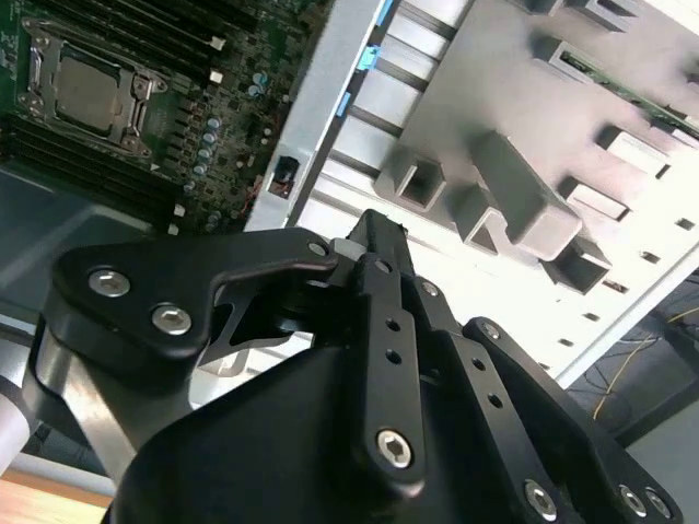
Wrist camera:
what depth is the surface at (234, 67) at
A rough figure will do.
Approximately 31 cm.
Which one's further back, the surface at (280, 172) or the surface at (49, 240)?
The surface at (49, 240).
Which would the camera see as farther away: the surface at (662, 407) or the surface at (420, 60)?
The surface at (662, 407).
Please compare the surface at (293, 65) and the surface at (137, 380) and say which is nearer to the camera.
The surface at (137, 380).
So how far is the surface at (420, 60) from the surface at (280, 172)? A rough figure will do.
Approximately 19 cm.
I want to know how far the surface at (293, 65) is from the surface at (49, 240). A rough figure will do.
Approximately 22 cm.
